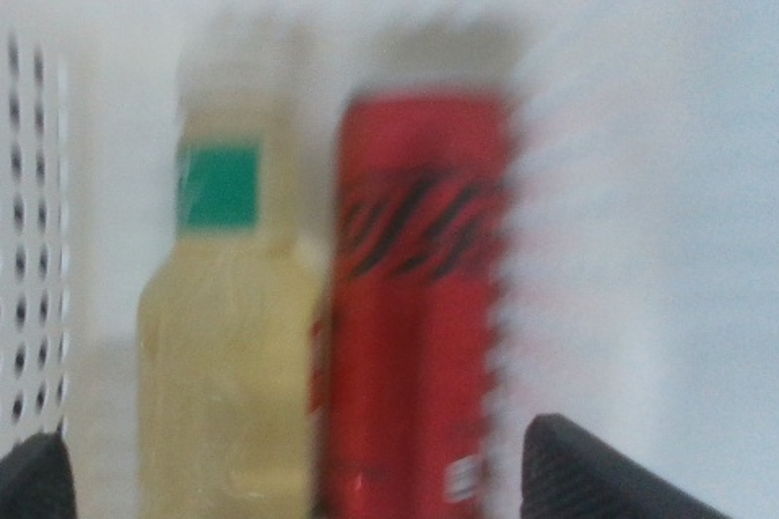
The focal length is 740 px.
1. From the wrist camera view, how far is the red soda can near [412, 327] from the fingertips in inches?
4.4 inches.
